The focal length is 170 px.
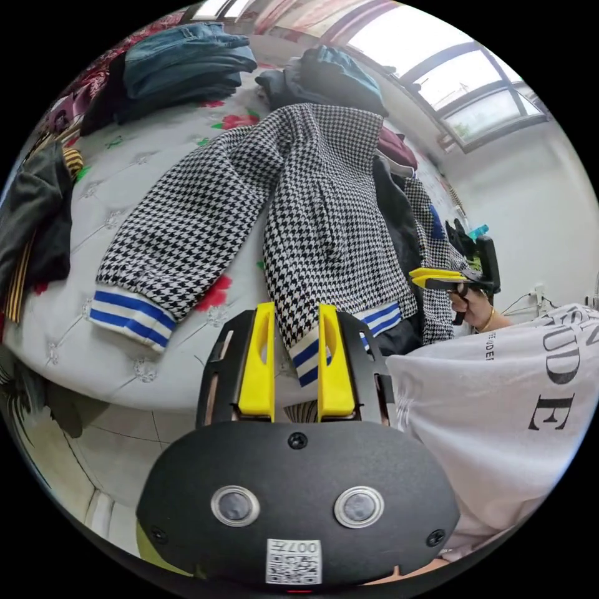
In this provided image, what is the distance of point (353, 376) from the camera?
0.240 ft

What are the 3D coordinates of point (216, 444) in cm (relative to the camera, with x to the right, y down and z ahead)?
(-2.8, 4.5, 4.1)

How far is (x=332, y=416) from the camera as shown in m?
0.06

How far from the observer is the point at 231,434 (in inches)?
1.77

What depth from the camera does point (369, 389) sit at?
67mm

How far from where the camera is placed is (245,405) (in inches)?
2.38

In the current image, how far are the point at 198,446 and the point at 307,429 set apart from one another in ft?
0.12

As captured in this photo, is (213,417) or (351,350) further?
(351,350)

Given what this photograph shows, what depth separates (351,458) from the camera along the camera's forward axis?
1.57 inches

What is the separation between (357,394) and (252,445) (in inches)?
1.78

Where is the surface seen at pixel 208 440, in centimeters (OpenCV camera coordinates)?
(-3.1, 4.5, 4.2)

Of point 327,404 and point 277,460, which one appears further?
point 327,404

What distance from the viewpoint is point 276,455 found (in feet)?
0.13

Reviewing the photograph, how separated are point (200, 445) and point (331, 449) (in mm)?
42

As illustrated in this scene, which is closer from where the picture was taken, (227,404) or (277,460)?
(277,460)

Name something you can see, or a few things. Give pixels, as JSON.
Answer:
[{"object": "black-and-white plaid jacket", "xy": [312, 206]}, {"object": "bed", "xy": [125, 374]}, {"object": "blue-striped cuff", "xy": [130, 315]}]

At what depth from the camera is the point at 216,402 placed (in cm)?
6.0

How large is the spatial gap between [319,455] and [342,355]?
0.162 feet
